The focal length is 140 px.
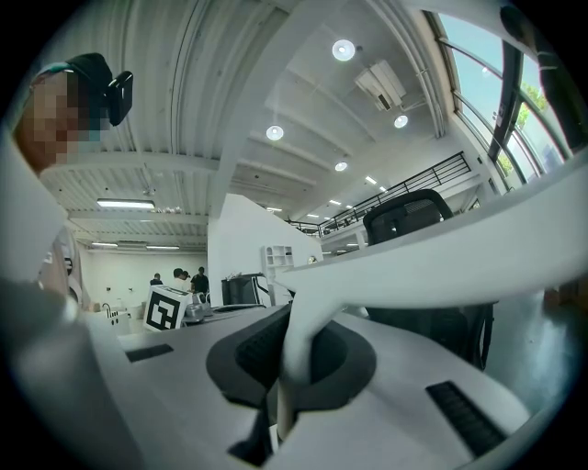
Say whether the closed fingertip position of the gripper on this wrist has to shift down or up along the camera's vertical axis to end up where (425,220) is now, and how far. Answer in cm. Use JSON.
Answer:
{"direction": "up", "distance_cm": 9.9}

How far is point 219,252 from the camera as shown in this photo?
9.198ft

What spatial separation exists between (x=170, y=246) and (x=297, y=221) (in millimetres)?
5606

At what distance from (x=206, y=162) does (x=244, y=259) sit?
96.51 inches

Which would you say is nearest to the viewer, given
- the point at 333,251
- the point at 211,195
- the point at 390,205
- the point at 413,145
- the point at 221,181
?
the point at 390,205

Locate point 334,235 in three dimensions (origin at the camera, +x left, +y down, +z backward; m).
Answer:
(-1.826, -0.053, -6.443)

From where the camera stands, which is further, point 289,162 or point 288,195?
point 288,195

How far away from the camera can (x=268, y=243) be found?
13.698 ft

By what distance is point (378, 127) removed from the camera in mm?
3827

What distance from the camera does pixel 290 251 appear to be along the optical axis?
4.537 metres

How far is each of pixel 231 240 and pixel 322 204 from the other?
453.5 cm

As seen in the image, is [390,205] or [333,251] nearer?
[390,205]

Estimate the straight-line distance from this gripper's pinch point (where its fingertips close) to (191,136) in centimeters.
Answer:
206.9

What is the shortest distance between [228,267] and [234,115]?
111.18 inches

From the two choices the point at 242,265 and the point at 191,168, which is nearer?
the point at 191,168

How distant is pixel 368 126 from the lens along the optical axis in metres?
3.873

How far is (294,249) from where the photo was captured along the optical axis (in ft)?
15.223

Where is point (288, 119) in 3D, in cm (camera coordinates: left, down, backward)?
(24.2, -382.6, -374.9)

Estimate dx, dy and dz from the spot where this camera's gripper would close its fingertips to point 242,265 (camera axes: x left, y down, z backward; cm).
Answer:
(133.8, 67.2, -317.1)

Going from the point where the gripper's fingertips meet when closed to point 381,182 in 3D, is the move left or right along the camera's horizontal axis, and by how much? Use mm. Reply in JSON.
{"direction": "right", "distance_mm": 3414}

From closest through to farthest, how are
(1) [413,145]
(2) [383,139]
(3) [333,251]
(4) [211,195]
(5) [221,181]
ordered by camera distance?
(5) [221,181] < (4) [211,195] < (1) [413,145] < (2) [383,139] < (3) [333,251]

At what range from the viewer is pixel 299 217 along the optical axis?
23.222 ft

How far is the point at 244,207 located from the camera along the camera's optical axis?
3.953 meters

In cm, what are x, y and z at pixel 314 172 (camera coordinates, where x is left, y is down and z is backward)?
(-86.3, -304.2, -616.1)

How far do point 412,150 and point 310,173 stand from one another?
4402 mm

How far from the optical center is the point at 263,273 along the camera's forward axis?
3766 mm

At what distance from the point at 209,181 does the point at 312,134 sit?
423.0 cm
